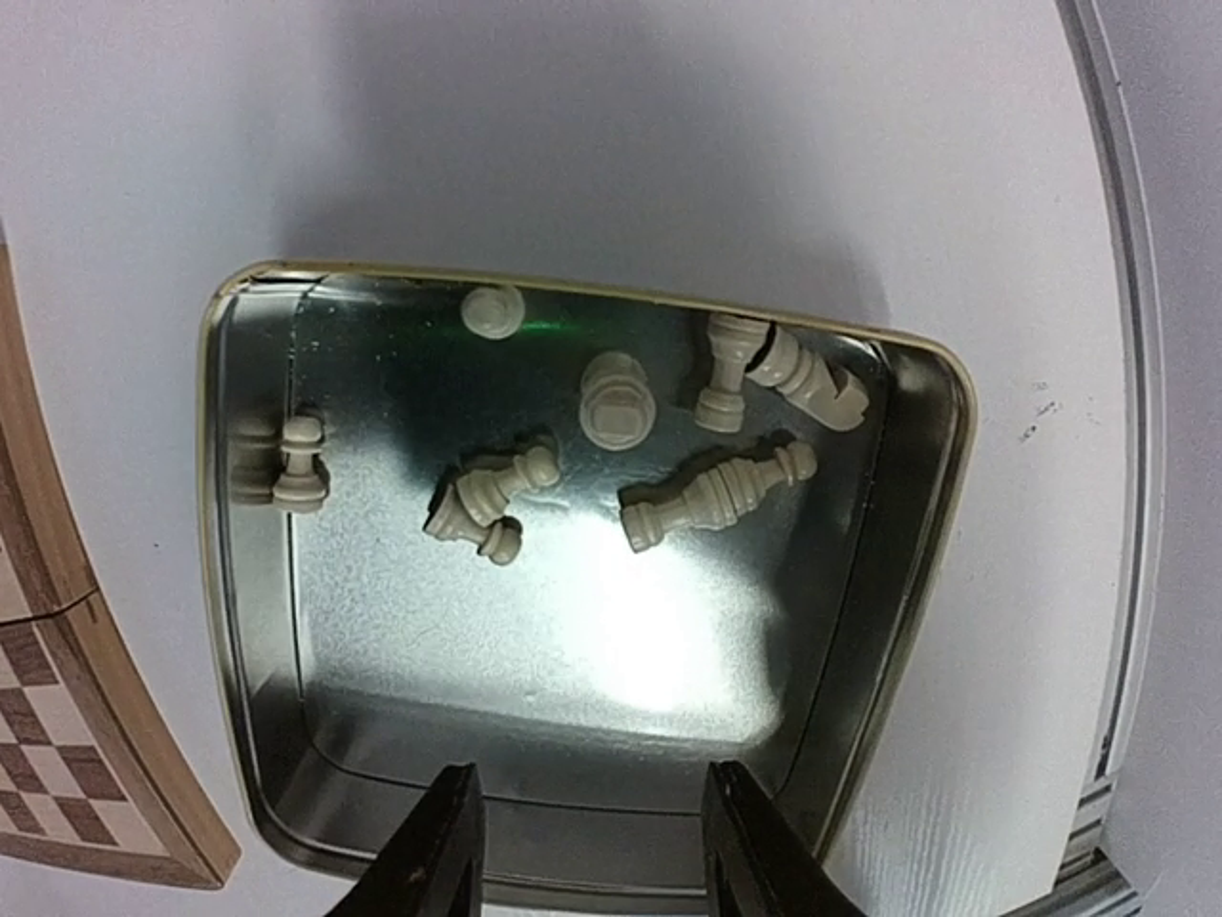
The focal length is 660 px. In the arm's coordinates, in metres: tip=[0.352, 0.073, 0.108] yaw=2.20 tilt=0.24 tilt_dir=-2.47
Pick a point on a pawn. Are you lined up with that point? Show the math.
Pawn: pixel (298, 491)
Going straight down, the gripper lands at: (595, 551)
Gap right in the image ≈ -0.087 m
Gap up in the image ≈ 0.024 m
Image right, in the arm's axes = (cos(yaw), sin(yaw)) = (cos(2.20), sin(2.20)) = (-0.589, 0.808)
Image up, in the arm's axes = (-sin(yaw), cos(yaw)) = (-0.808, -0.589)
Move = gap right * image right + gap up * image up = -0.087 * (-0.589, 0.808) + 0.024 * (-0.808, -0.589) = (0.032, -0.084) m
Target = tip + move = (0.352, 0.073) + (0.032, -0.084) = (0.384, -0.011) m
Distance to move = sqrt(0.032^2 + (-0.084)^2) = 0.090 m
Lined up (within 0.02 m)? 0.090 >= 0.02, so no
